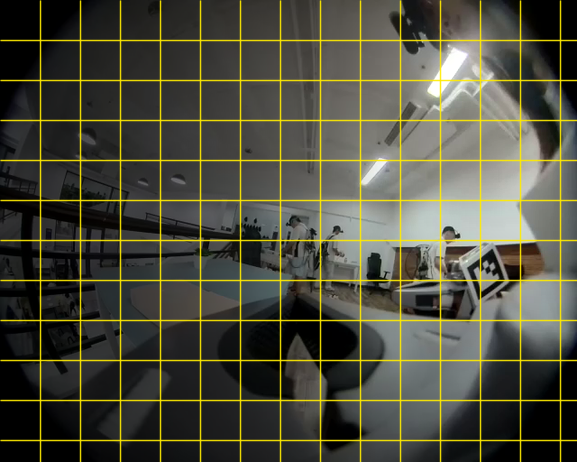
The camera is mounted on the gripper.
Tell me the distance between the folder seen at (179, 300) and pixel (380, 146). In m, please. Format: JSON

{"answer_m": 3.8}

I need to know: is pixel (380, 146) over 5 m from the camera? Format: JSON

{"answer": false}

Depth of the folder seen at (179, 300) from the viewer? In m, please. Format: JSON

{"answer_m": 0.3}

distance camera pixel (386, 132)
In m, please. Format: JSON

{"answer_m": 2.0}

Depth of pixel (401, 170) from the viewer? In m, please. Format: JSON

{"answer_m": 2.9}

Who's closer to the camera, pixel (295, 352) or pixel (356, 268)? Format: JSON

{"answer": "pixel (295, 352)"}

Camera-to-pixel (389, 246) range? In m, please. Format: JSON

{"answer_m": 4.0}

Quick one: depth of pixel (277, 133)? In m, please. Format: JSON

{"answer_m": 2.9}

